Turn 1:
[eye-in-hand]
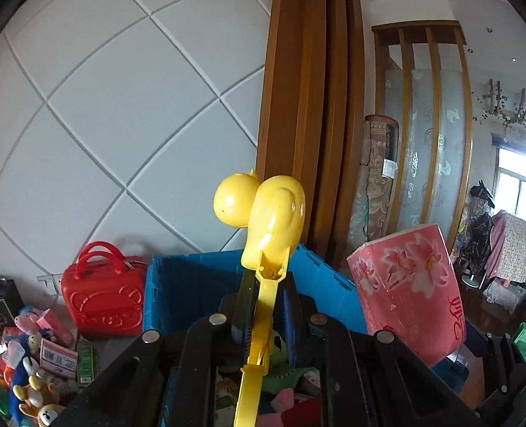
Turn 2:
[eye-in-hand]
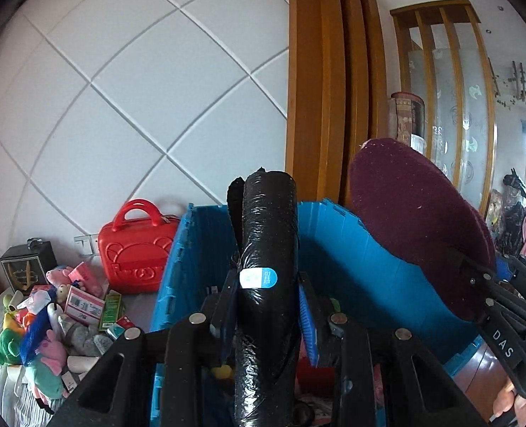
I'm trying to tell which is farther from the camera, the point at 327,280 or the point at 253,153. point at 253,153
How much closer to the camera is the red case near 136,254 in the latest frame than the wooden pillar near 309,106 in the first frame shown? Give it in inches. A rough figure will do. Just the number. 4
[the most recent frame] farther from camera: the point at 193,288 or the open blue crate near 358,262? open blue crate near 358,262
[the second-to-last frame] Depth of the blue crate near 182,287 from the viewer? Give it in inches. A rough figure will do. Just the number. 20
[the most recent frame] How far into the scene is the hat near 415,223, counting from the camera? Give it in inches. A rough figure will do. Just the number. 5
